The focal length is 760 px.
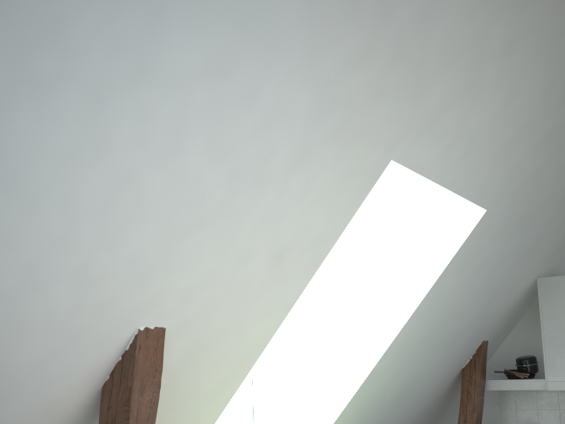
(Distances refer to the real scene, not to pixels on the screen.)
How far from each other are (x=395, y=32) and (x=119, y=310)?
1399 millimetres

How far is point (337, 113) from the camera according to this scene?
285 centimetres

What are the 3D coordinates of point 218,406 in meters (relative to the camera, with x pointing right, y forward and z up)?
(-0.30, 3.54, -0.92)

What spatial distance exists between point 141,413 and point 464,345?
3.80m

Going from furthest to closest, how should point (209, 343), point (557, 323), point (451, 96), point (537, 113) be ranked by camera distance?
1. point (557, 323)
2. point (537, 113)
3. point (451, 96)
4. point (209, 343)

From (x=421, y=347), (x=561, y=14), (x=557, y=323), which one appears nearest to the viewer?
(x=561, y=14)

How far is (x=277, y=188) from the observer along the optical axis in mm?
2853

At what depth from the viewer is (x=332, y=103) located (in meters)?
2.80

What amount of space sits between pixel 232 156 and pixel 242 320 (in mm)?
938

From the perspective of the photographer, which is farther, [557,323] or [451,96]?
[557,323]

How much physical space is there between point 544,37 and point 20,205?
2.74m

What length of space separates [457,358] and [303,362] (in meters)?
1.63

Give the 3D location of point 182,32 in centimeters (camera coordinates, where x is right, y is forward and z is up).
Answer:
(-27, 209, 49)

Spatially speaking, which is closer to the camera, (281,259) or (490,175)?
(281,259)

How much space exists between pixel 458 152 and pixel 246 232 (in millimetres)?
1429

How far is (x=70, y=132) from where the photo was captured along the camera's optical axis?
1999mm

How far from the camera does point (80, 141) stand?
2.04 m

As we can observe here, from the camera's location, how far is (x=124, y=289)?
8.31ft

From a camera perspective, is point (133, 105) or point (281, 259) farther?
point (281, 259)

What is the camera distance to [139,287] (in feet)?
8.49

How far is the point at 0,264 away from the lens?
2.07 metres

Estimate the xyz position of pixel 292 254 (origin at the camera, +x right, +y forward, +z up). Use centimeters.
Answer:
(4, 322, -18)

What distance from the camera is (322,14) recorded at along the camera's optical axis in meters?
2.47
